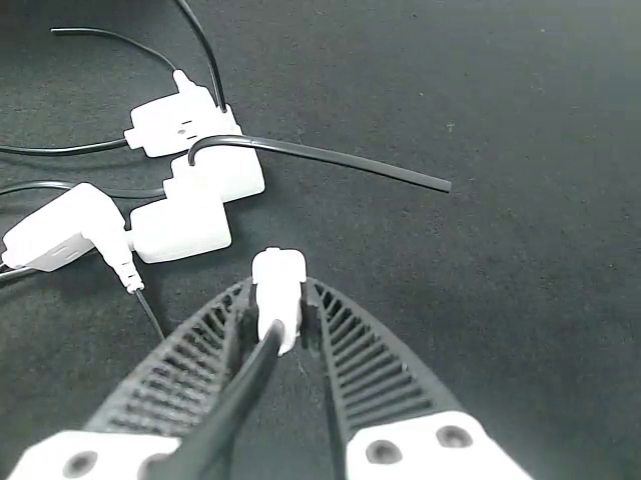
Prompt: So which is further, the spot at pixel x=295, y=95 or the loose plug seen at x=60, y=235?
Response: spot at pixel x=295, y=95

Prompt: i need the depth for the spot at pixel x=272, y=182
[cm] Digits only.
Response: 27.2

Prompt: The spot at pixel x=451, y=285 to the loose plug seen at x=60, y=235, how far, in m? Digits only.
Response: 0.195

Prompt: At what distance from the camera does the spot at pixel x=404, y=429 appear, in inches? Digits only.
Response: 3.1

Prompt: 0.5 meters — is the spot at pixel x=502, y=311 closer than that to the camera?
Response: yes

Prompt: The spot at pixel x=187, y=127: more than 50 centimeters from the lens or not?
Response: no

